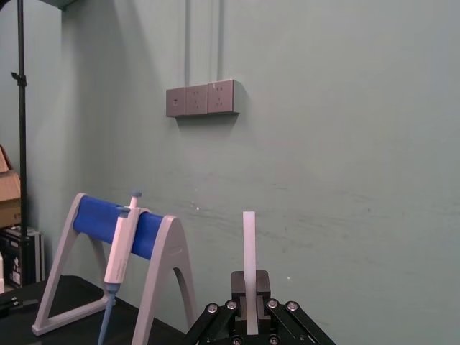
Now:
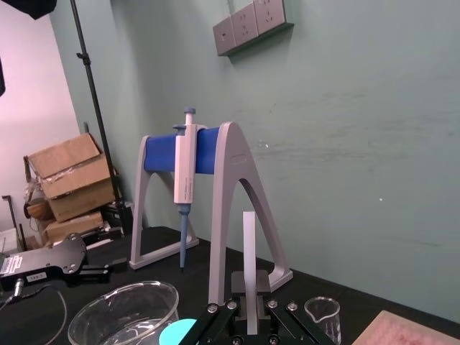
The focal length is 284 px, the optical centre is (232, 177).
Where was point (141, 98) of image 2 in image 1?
[75, 126]
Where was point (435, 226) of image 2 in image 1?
[326, 308]
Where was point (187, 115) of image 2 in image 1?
[133, 198]
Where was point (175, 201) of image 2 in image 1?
[106, 280]
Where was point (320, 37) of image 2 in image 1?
[258, 131]
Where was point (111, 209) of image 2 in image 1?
[9, 235]
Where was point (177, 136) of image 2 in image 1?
[120, 218]
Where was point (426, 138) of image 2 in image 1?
[327, 236]
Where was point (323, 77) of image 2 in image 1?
[256, 164]
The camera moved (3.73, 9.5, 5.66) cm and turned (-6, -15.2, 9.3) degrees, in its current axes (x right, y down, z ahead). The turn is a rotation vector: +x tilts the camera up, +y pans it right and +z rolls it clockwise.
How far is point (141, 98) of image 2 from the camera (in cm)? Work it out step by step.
In image 1: (75, 126)
Lens distortion: small
Without the rotation = (75, 126) rotated by (6, 15.2, -9.3) degrees = (153, 120)
Disparity in y = 120 - 98 = 22 px
Pixels from centre = 120 - 177 = -57 px
Depth = (focal length * move down - pixels from centre * move ahead) / disparity = (284 * 9.5 - (-57) * 5.66) / 22 = (2698 - (-322.62)) / 22 = 3020.62 / 22 = 137.3 cm
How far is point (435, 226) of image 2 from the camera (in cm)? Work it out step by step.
In image 1: (326, 308)
Lens distortion: small
Without the rotation = (326, 308) rotated by (6, 15.2, -9.3) degrees = (434, 265)
Disparity in y = 265 - 226 = 39 px
Pixels from centre = 265 - 177 = 88 px
Depth = (focal length * move down - pixels from centre * move ahead) / disparity = (284 * 9.5 - 88 * 5.66) / 39 = (2698 - 498.08) / 39 = 2199.92 / 39 = 56.4 cm
